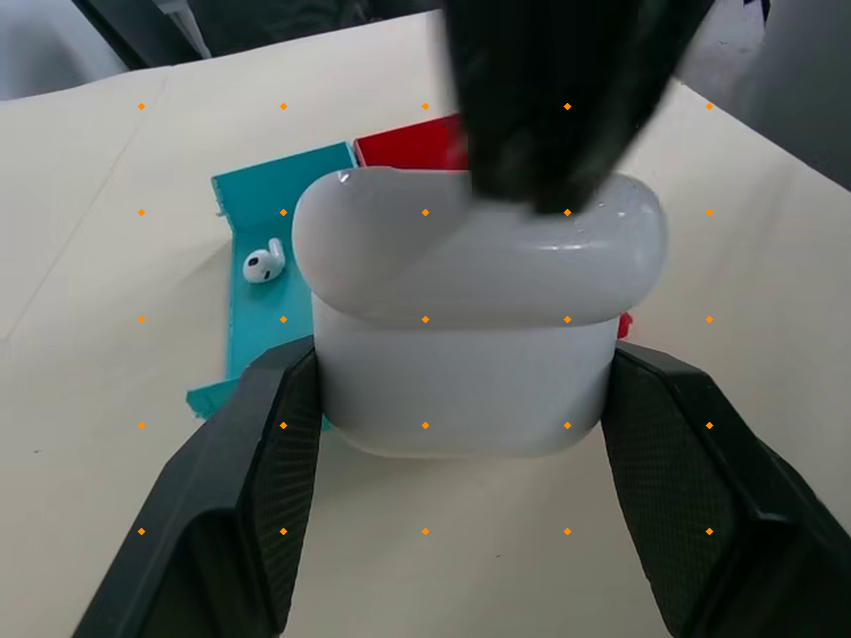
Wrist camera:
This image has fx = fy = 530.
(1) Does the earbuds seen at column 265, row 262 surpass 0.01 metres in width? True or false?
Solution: true
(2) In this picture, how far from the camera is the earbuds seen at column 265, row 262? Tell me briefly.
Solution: Approximately 0.264 metres.
